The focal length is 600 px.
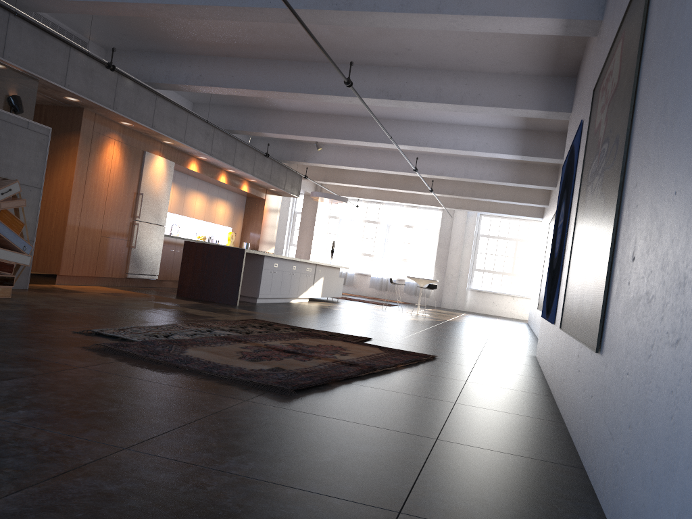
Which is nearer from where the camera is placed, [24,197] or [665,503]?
[665,503]

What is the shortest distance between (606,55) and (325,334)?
14.2 feet

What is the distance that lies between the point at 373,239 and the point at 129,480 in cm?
2185

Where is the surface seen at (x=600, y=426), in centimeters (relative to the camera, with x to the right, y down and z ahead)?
(105, 71, 274)

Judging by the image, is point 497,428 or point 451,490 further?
point 497,428

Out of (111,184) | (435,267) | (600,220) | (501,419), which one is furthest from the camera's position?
(435,267)

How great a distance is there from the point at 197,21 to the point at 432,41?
327 centimetres

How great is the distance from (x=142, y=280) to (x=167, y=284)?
0.86 m

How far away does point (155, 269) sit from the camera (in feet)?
37.3

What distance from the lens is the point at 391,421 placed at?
3.42 metres

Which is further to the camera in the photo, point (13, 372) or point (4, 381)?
point (13, 372)

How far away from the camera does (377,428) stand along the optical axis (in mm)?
3223

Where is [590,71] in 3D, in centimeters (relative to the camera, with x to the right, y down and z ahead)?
(222, -204, 607)

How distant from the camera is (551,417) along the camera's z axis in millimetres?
4194

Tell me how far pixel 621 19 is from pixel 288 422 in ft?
11.4

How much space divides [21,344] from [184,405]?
1771 millimetres

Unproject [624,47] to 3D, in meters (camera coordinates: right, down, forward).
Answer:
(1.55, -1.38, 3.68)

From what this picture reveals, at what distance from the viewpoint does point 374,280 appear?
23357 millimetres

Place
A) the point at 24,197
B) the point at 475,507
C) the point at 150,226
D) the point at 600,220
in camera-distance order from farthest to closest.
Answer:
1. the point at 150,226
2. the point at 24,197
3. the point at 600,220
4. the point at 475,507

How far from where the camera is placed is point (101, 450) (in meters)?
2.29

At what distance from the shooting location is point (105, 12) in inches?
280

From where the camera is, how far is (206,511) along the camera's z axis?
1.88 m

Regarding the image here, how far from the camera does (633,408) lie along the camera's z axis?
2146 mm
